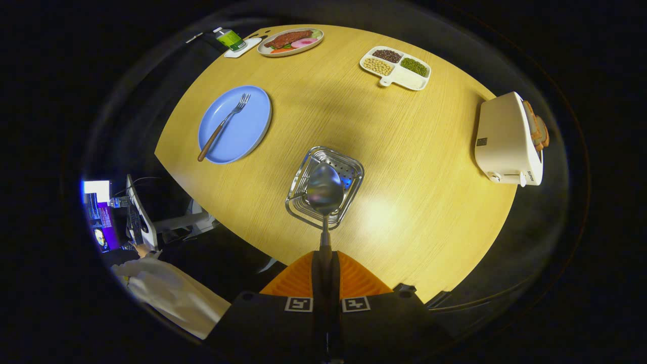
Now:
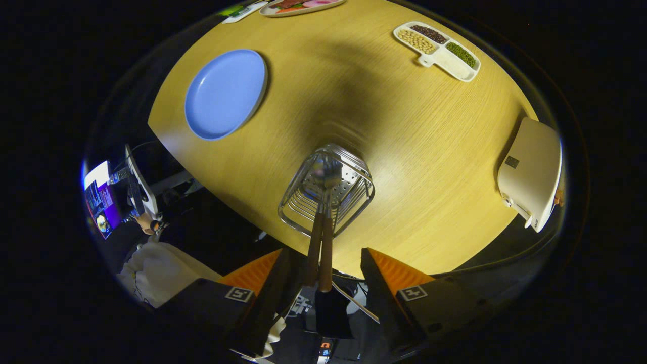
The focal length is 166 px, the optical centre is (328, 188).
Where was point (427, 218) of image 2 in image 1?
[426, 214]
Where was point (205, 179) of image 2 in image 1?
[212, 205]
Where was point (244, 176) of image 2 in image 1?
[251, 198]
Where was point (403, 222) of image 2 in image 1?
[404, 222]
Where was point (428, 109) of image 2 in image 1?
[396, 121]
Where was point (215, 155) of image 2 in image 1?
[223, 181]
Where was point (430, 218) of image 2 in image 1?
[429, 213]
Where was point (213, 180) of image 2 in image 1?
[219, 206]
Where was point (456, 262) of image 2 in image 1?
[473, 259]
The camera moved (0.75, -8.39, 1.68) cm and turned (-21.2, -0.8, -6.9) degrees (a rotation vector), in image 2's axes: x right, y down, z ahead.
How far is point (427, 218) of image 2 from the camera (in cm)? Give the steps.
In image 1: (426, 214)
Lens distortion: too large to triangulate
Estimated depth ≈ 25.6 cm
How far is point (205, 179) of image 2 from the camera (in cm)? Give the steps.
In image 1: (212, 205)
Lens distortion: too large to triangulate
Estimated depth ≈ 30.5 cm
